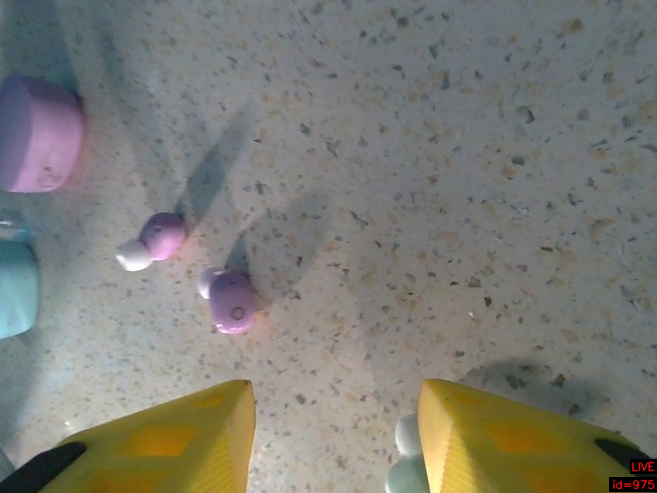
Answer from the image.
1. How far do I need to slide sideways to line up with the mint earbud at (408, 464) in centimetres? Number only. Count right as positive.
2.2
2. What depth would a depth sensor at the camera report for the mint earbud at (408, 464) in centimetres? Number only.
11.7
